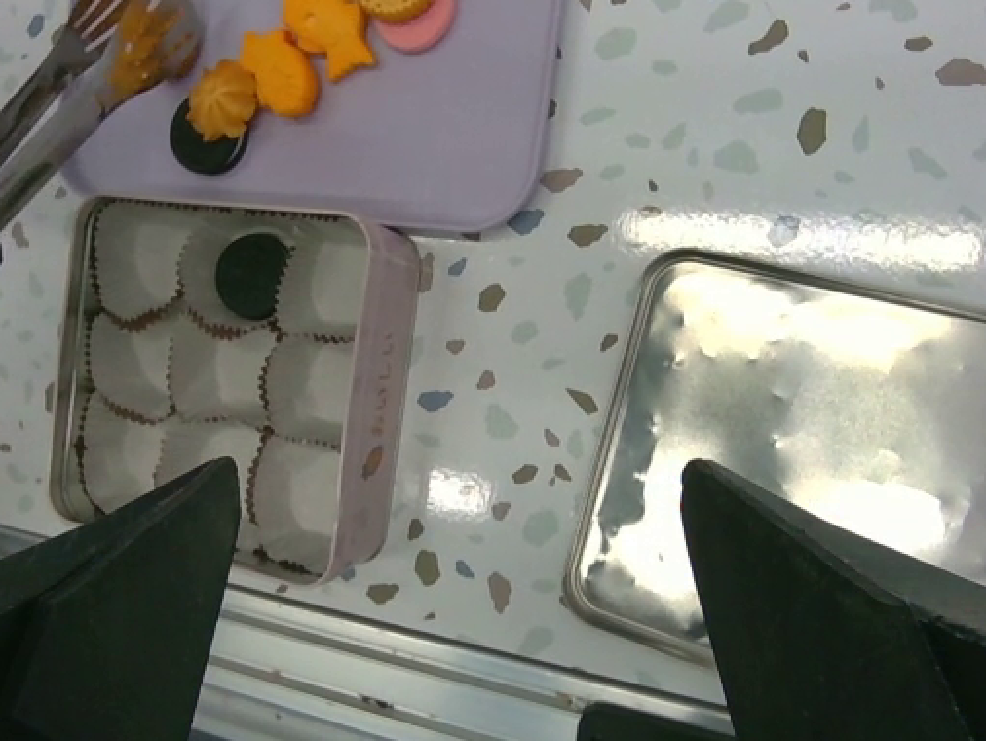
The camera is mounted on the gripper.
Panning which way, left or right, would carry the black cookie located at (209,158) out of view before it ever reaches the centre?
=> right
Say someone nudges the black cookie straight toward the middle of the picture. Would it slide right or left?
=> right
